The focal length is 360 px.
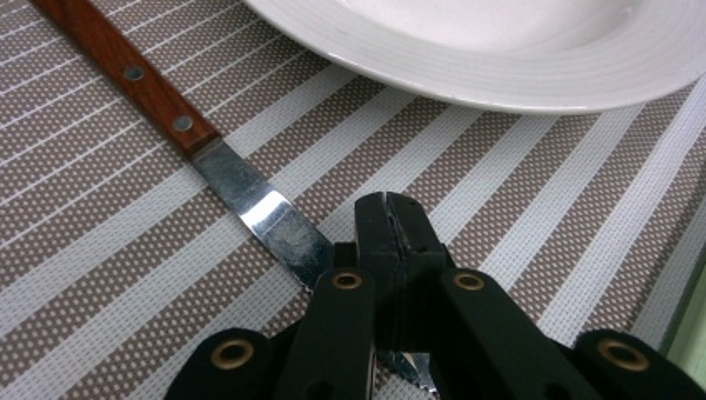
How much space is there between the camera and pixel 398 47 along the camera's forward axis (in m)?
0.106

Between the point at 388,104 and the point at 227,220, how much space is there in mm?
72

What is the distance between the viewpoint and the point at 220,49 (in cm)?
13.9

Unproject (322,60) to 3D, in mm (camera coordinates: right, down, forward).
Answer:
(-11, -55, 142)

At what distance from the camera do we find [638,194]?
0.130m

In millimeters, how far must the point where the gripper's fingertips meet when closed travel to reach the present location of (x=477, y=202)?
34

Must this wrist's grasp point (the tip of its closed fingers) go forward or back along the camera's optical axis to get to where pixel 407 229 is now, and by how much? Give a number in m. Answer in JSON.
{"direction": "back", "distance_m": 0.032}

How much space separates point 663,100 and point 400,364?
160 millimetres

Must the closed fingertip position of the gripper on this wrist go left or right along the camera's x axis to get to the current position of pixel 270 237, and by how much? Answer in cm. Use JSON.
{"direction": "left", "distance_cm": 3.5}

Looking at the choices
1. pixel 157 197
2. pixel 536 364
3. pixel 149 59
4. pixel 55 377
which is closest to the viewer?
pixel 536 364

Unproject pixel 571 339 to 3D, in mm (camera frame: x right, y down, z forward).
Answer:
(66, 42, 106)

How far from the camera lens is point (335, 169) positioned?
0.122 meters

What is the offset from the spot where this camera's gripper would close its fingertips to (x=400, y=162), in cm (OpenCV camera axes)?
(0.6, -1.9, 1.3)

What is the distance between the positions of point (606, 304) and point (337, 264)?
91 mm

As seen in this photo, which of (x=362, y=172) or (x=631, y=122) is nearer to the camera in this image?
(x=362, y=172)

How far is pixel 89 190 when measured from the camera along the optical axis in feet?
0.365

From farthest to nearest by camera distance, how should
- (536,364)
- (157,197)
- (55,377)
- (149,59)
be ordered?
(149,59)
(157,197)
(55,377)
(536,364)

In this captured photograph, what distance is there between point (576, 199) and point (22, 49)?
0.207m

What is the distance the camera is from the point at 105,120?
0.400ft

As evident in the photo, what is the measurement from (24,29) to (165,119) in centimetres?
7.8

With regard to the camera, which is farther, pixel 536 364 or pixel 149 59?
pixel 149 59

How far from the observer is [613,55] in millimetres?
116

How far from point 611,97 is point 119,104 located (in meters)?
0.156

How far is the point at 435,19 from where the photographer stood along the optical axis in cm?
15.2

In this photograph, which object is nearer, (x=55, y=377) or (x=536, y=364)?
(x=536, y=364)

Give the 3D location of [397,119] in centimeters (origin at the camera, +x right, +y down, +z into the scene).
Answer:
(1.7, -3.0, 13.3)

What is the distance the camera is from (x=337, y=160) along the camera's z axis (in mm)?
124
